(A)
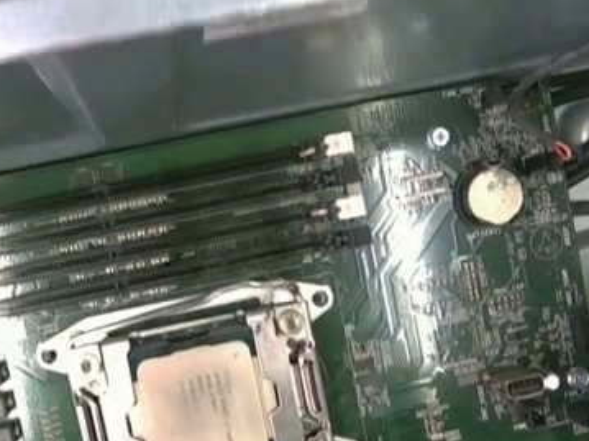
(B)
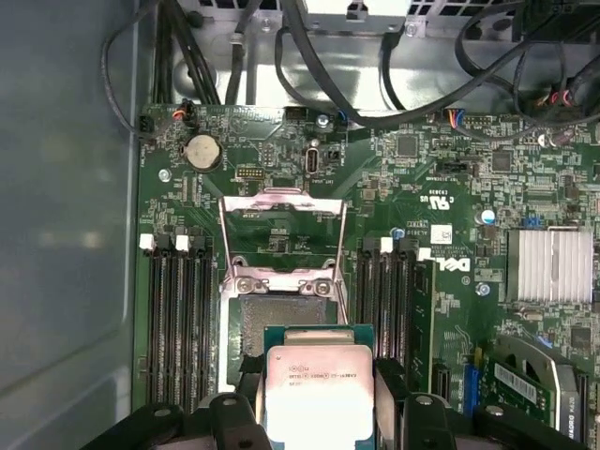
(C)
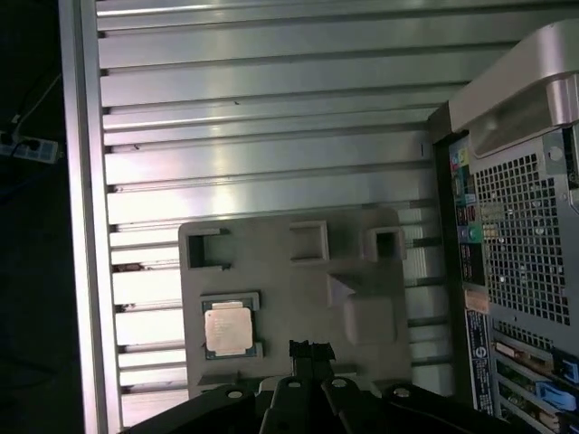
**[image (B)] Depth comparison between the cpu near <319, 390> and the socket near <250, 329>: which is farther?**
the socket

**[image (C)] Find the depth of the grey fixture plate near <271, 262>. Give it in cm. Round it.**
35 cm

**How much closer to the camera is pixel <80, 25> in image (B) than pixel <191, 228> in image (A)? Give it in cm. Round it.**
5 cm

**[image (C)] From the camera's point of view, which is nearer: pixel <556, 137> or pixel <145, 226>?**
pixel <556, 137>

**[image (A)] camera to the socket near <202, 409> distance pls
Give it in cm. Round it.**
21 cm

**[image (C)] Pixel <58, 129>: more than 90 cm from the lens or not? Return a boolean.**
true

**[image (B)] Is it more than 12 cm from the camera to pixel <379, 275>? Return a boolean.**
true

